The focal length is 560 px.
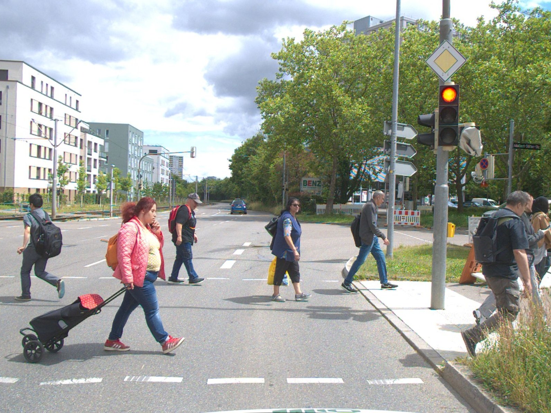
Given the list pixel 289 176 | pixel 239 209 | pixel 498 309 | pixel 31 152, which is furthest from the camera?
pixel 31 152

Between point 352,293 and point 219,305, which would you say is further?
point 352,293

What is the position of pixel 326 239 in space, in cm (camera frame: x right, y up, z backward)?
(207, -128, -2244)

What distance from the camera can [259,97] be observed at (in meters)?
44.0

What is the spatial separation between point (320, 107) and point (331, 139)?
6.01 metres

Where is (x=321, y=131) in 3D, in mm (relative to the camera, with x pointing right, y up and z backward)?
(3821, 5879, -45934)

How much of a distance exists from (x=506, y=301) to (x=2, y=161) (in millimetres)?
75304

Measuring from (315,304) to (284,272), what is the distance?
0.68m

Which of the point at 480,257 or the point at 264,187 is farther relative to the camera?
the point at 264,187

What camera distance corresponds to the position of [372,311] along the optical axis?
7.84 metres

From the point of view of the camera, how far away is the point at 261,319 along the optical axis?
293 inches

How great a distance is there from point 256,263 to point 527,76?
2330 centimetres

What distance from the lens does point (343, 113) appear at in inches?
1690

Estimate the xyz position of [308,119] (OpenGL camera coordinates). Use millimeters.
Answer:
(2583, 6575, -43917)

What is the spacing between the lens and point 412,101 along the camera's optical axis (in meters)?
44.9

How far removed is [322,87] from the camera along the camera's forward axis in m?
40.9

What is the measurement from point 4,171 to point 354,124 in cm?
4995

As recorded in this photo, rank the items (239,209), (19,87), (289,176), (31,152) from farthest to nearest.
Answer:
(31,152) > (19,87) > (239,209) > (289,176)

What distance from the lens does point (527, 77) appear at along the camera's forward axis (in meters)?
30.0

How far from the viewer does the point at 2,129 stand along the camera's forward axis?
7062cm

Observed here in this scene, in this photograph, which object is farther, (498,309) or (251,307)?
(251,307)

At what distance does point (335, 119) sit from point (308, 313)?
37678 mm

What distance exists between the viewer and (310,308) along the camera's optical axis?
8123 mm
